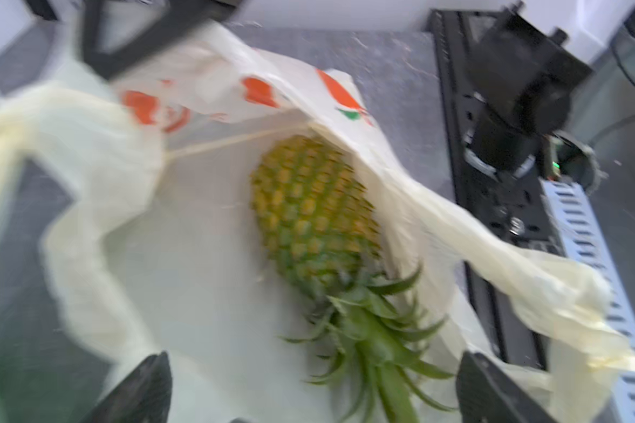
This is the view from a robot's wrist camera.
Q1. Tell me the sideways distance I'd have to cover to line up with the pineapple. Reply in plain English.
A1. That's 1 millimeter right.

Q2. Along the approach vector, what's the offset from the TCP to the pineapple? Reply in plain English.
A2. Estimated 171 millimeters.

